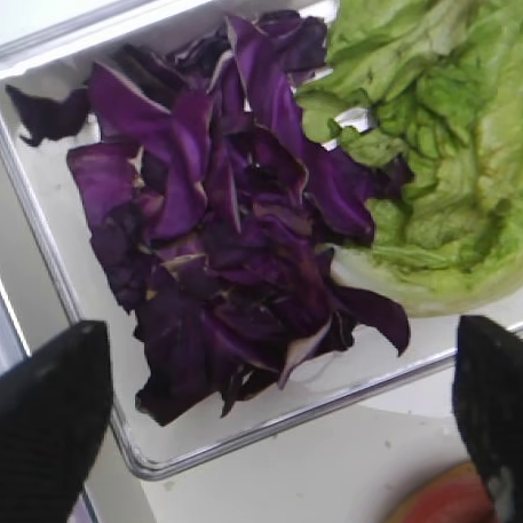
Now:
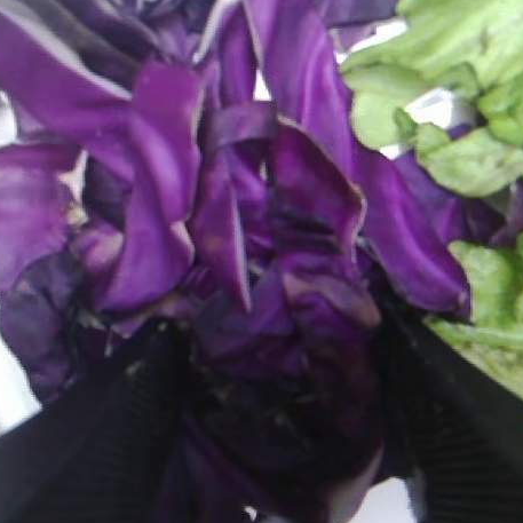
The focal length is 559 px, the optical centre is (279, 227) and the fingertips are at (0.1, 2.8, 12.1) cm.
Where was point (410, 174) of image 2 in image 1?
[339, 159]
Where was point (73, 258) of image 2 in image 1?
[135, 208]
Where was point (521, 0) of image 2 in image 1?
[387, 53]
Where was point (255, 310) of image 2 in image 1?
[243, 233]
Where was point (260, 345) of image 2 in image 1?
[246, 258]
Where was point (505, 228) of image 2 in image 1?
[390, 183]
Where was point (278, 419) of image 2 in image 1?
[261, 308]
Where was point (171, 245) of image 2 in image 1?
[193, 197]
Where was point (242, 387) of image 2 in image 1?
[237, 289]
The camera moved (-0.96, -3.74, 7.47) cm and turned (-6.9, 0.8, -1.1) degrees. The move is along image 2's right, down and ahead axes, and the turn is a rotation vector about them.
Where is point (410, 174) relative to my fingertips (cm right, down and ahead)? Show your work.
Match in image 1: (339, 159)
Lens distortion: small
Without the rotation = (339, 159) rotated by (6.9, -0.8, 1.1) degrees = (334, 91)
Disparity in y = 91 - 174 = -83 px
Pixels from centre = 91 - 227 = -136 px
Depth = (focal length * move down - pixels from centre * move ahead) / disparity = (559 * (-3.74) - (-136) * 7.47) / (-83) = (-2090.66 - (-1015.92)) / (-83) = -1074.74 / (-83) = 12.9 cm
Right of the camera = (x - centre x) * depth / focal length = (410 - 279) * 12.9 / 559 = 3.0 cm
Down from the camera = (y - centre y) * depth / focal length = (174 - 227) * 12.9 / 559 = -1.2 cm
Offset = (right, down, depth) - fingertips = (3.0, -1.2, 12.9) - (0.1, 2.8, 12.1) = (2.9, -4.0, 0.8) cm
Between the fingers? no
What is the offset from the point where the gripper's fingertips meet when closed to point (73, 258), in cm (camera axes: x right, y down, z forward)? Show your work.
Match in image 1: (135, 208)
Lens distortion: small
Without the rotation = (135, 208) rotated by (6.9, -0.8, 1.1) degrees = (126, 137)
Disparity in y = 137 - 258 = -121 px
Pixels from centre = 137 - 227 = -90 px
Depth = (focal length * move down - pixels from centre * move ahead) / disparity = (559 * (-3.74) - (-90) * 7.47) / (-121) = (-2090.66 - (-672.3)) / (-121) = -1418.36 / (-121) = 11.7 cm
Right of the camera = (x - centre x) * depth / focal length = (73 - 279) * 11.7 / 559 = -4.3 cm
Down from the camera = (y - centre y) * depth / focal length = (258 - 227) * 11.7 / 559 = 0.6 cm
Offset = (right, down, depth) - fingertips = (-4.3, 0.6, 11.7) - (0.1, 2.8, 12.1) = (-4.4, -2.2, -0.4) cm
Between the fingers? no
